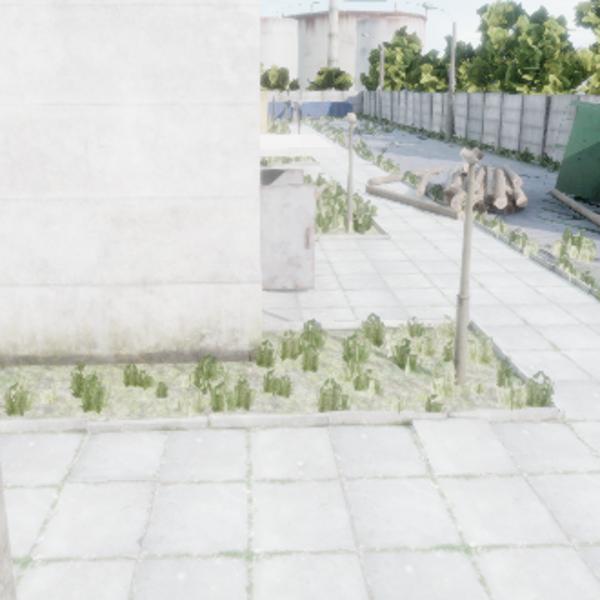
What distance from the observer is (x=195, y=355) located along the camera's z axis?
9192mm

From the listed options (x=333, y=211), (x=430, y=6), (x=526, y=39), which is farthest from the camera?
(x=430, y=6)

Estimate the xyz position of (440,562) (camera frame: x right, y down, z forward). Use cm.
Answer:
(123, 227, 578)

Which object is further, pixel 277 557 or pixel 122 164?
pixel 122 164

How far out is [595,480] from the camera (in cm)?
692

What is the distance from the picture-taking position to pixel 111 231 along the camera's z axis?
27.5 ft

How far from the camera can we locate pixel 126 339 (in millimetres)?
8995

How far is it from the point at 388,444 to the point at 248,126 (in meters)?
4.55

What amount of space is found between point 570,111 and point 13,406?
30872mm

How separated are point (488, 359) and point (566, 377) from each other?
1.08 m

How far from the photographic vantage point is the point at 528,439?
761cm

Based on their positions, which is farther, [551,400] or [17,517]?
[551,400]

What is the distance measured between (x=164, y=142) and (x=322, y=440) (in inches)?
177

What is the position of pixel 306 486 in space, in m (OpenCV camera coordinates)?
(0.04, 1.91, 6.67)

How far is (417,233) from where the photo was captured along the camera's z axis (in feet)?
55.9

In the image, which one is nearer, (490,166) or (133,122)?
(133,122)

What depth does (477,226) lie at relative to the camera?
58.9 feet

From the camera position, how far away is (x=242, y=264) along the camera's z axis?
8742 mm

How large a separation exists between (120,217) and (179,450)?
11.0 ft

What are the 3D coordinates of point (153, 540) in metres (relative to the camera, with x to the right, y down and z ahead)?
(-1.40, 2.19, 5.88)

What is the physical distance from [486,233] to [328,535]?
42.4 feet

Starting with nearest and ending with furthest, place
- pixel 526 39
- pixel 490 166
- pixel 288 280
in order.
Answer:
1. pixel 288 280
2. pixel 490 166
3. pixel 526 39

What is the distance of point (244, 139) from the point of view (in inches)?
318
